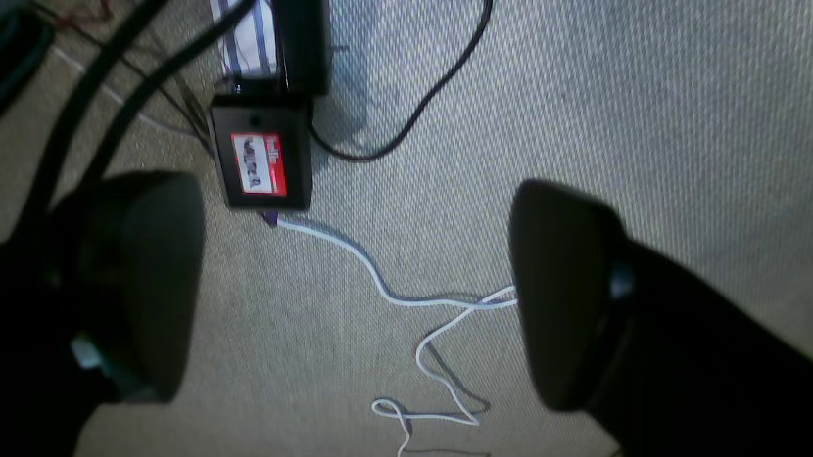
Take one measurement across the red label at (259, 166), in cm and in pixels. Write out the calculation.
Physical size ~ 6.3 cm
Opposite edges: (255, 132), (263, 194)
Size in pixels = sqrt((263 - 255)**2 + (194 - 132)**2) = 63 px
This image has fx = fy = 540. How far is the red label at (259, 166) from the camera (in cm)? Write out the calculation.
Distance = focal length * physical size / size in pixels = 540 * 6.3 / 63 = 54.0 cm
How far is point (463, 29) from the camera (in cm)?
46.8
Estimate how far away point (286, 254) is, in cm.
65.0
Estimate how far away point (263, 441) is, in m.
0.940
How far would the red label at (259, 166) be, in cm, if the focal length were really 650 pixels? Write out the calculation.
Distance = focal length * physical size / size in pixels = 650 * 6.3 / 63 = 65.0 cm
